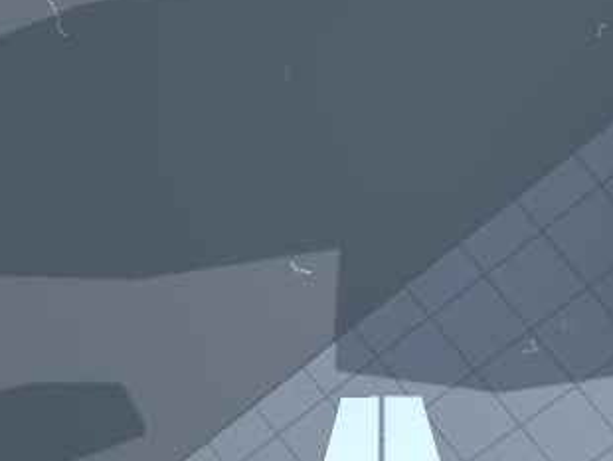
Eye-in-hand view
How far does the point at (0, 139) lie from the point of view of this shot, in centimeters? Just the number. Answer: 16.3
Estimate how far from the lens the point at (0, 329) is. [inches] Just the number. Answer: 6.7
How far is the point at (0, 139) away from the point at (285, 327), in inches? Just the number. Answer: 2.7
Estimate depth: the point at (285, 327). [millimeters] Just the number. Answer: 155
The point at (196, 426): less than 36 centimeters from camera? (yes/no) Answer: yes
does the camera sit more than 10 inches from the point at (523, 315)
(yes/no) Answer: no
